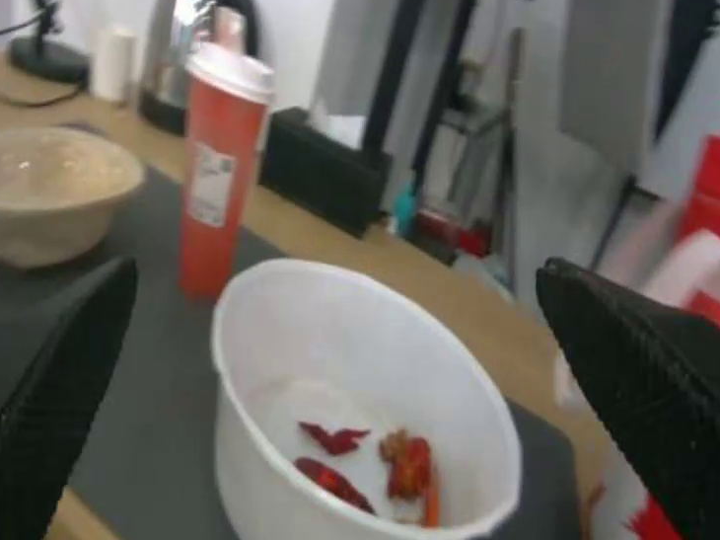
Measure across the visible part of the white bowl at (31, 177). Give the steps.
True span ≈ 13.9 cm
Edge pixels: (29, 128), (36, 265)
Apparent span = √((36 − 29)² + (265 − 128)²) = 137 px
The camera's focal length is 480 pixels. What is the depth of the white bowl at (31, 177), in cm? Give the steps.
Depth = focal length × true span / apparent span = 480 × 13.9 / 137 = 48.7 cm
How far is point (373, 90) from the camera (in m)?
1.069
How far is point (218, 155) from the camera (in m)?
0.467
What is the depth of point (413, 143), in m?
1.484
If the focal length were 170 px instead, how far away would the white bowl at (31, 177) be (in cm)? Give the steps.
Depth = focal length × true span / apparent span = 170 × 13.9 / 137 = 17.2 cm
